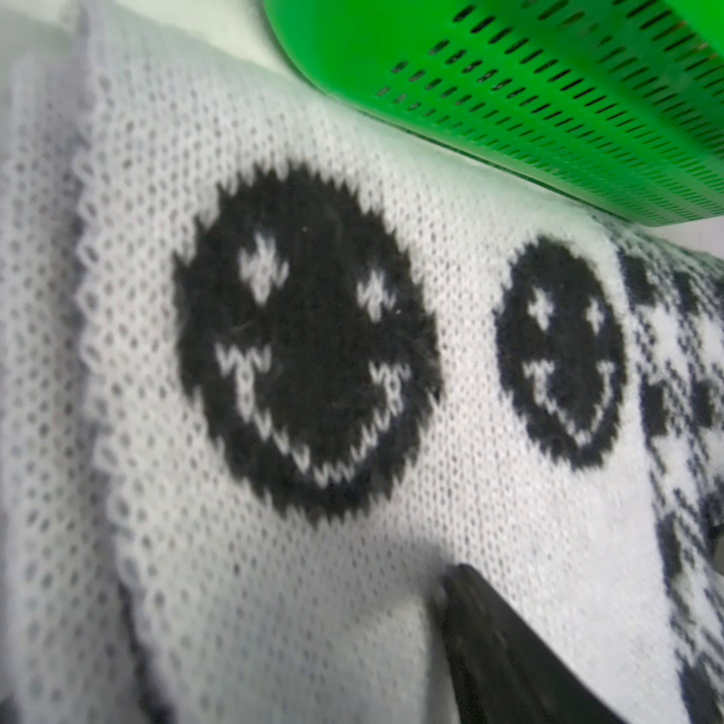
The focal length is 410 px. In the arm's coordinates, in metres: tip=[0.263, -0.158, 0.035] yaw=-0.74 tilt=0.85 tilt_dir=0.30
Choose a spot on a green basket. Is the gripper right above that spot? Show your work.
Green basket: pixel (669, 109)
Spot straight below the gripper: (311, 585)
Error right in the picture ≈ 0.112 m
Error up in the picture ≈ 0.136 m
Picture right, in the arm's axes = (cos(yaw), sin(yaw)) = (cos(-0.74), sin(-0.74)) = (0.738, -0.674)
Picture up, in the arm's axes = (-sin(yaw), cos(yaw)) = (0.674, 0.738)
Move = error right × picture right + error up × picture up = 0.112 × (0.738, -0.674) + 0.136 × (0.674, 0.738) = (0.174, 0.025) m
New position = tip + move = (0.263, -0.158) + (0.174, 0.025) = (0.437, -0.133) m
Length of the move = √(0.174² + 0.025²) = 0.176 m
Lined up (within 0.02 m)? 0.176 ≥ 0.02, so no
